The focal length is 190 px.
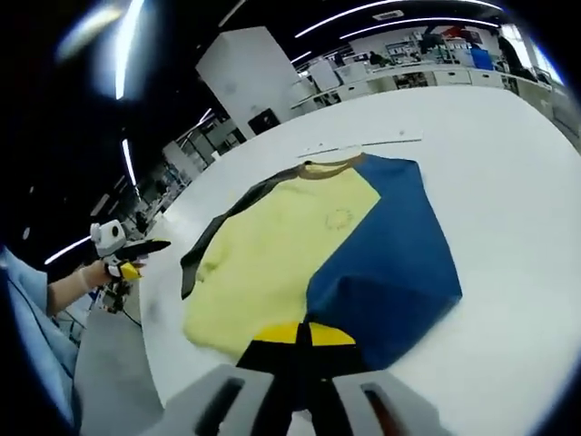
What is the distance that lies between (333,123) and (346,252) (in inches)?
21.48

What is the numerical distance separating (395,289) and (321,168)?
263 millimetres

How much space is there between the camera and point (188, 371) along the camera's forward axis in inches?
6.44

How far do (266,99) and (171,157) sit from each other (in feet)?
13.453

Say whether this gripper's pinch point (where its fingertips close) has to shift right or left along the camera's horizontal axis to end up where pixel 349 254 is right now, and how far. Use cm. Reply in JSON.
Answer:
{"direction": "right", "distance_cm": 2.9}

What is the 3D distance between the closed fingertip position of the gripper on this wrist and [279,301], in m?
0.042

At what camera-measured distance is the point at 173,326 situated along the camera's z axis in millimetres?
238

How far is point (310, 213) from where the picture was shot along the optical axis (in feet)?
0.825

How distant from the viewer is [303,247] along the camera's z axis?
208 mm

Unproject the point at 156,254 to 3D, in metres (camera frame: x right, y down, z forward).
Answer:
(-0.543, 0.084, 0.576)

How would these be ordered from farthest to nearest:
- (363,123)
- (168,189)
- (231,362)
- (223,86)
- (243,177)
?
1. (168,189)
2. (223,86)
3. (243,177)
4. (363,123)
5. (231,362)

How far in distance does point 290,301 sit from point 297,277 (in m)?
0.025

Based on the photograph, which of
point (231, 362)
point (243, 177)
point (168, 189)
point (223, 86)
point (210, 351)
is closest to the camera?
point (231, 362)

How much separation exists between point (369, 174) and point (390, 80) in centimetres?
427.1

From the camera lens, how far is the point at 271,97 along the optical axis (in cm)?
229.0

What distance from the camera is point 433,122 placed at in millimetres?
281

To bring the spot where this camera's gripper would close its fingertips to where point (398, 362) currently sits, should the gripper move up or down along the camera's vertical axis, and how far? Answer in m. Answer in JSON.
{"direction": "down", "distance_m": 0.033}

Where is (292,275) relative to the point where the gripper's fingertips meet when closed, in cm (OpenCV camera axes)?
(-1.8, -1.5, 4.8)

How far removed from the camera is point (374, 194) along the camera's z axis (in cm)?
21.6

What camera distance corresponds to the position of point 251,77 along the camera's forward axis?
2101 millimetres

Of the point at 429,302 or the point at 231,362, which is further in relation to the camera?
the point at 231,362

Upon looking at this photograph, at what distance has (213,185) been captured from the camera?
0.776 metres

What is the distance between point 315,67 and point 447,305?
2.500m

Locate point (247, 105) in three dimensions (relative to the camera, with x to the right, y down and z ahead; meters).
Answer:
(-0.815, -1.959, 2.418)

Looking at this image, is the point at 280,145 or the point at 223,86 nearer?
the point at 280,145

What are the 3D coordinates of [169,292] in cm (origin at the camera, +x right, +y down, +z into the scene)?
(-27.6, 12.7, 32.2)

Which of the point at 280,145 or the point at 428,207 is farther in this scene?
the point at 280,145
